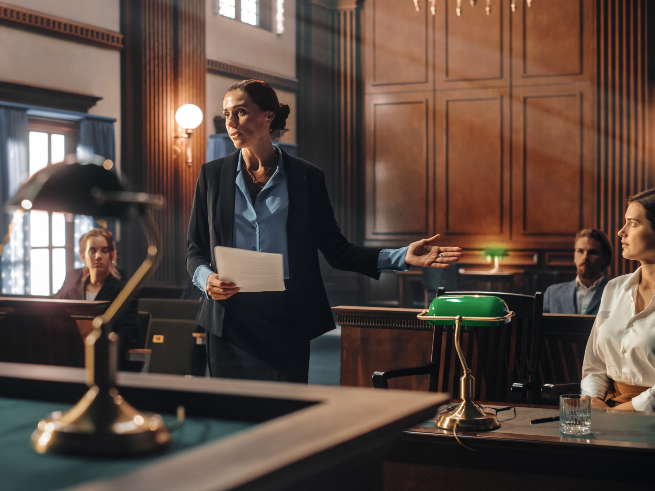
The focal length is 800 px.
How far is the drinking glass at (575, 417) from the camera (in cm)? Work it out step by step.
Endpoints: (575, 394), (575, 435)
Physical size ≈ 10.8 cm
Size in pixels = 435 - 394 = 41 px
Distance = focal length * physical size / size in pixels = 800 * 10.8 / 41 = 210.7 cm
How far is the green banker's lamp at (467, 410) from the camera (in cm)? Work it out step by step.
Endpoints: (466, 294), (466, 430)
Physical size ≈ 38.7 cm
Size in pixels = 430 - 294 = 136 px
Distance = focal length * physical size / size in pixels = 800 * 38.7 / 136 = 227.6 cm
